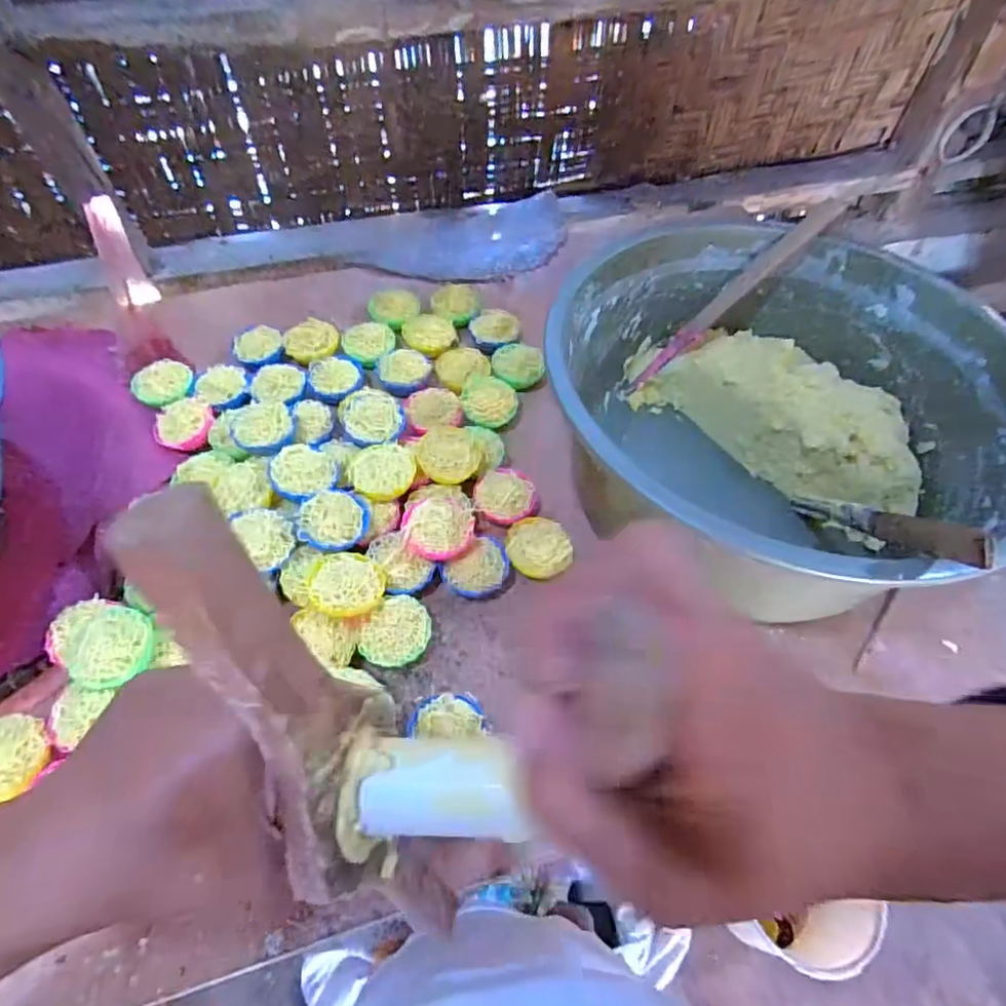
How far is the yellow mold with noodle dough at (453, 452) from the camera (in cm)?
57.8
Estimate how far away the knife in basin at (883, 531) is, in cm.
46.8
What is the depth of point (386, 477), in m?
0.545
